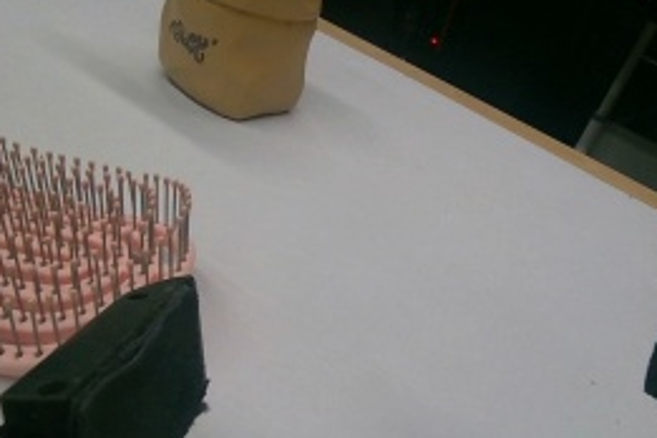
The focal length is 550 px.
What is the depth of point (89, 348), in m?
0.070
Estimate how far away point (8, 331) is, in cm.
14.8
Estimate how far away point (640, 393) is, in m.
0.222
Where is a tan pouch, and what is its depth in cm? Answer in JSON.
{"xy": [240, 33], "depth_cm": 27.3}
